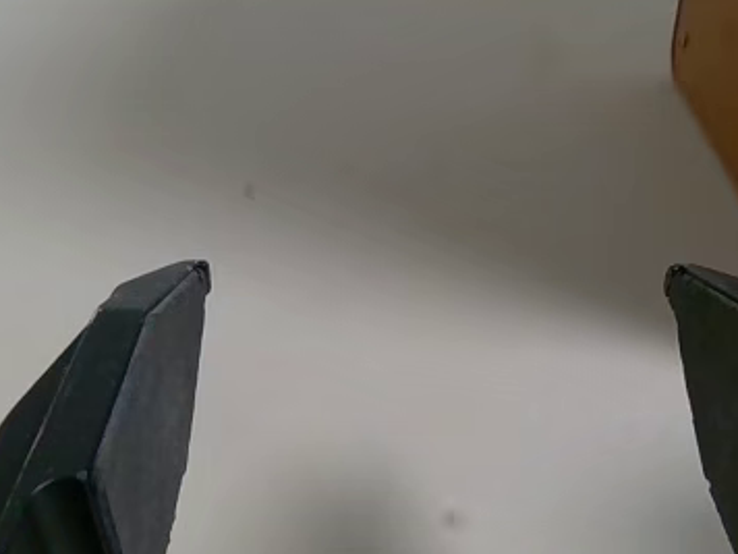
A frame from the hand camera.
<question>Give me the depth of the point at x=382, y=519. (in mm) Answer in JSON.</question>
<answer>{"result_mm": 150}</answer>
<question>How far away from the viewer does the point at x=515, y=279 sit, in mm? Answer in JSON.</question>
<answer>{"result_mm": 202}</answer>
<question>Tell me the depth offset from the point at x=732, y=451 to the point at x=467, y=548. (in mm) Answer in JSON.</question>
<answer>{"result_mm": 55}</answer>
<question>How far does the camera sit from the point at x=504, y=542, in mm? Answer in JSON.</question>
<answer>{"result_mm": 145}</answer>
<question>Distance of the point at x=732, y=451 relative to the point at x=504, y=542, in mm? Answer in JSON.</question>
<answer>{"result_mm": 63}</answer>
